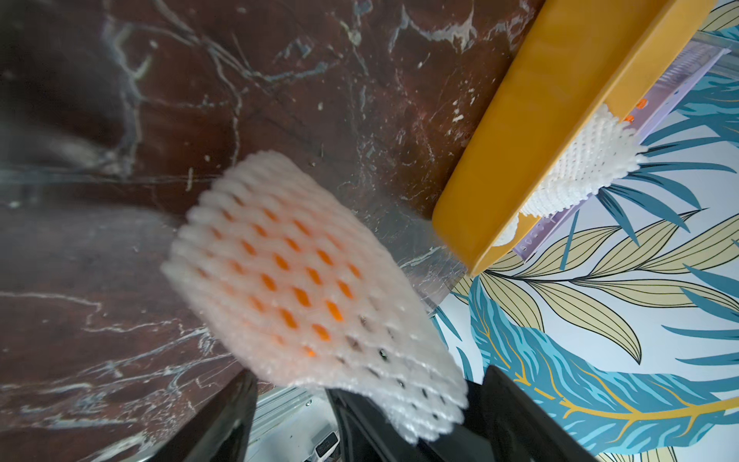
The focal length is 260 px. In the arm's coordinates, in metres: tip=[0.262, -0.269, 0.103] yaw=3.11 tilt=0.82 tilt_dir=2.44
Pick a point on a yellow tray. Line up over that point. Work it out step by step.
Yellow tray: at (599, 49)
Going straight down, the gripper lands at: (369, 376)
Error right in the image ≈ 0.190 m
Error up in the image ≈ 0.047 m
Image right, in the arm's axes = (cos(yaw), sin(yaw)) = (cos(3.11), sin(3.11)) = (-1.000, 0.032)
Image up, in the arm's axes = (-sin(yaw), cos(yaw)) = (-0.032, -1.000)
Move = error right · image right + error up · image up = 0.190 · (-1.000, 0.032) + 0.047 · (-0.032, -1.000) = (-0.192, -0.041) m
Target = tip + move = (0.262, -0.269) + (-0.192, -0.041) = (0.070, -0.310) m
Distance to move = √((-0.192)² + (-0.041)²) = 0.196 m
Lined up before the move (within 0.02 m)? 0.196 ≥ 0.02, so no
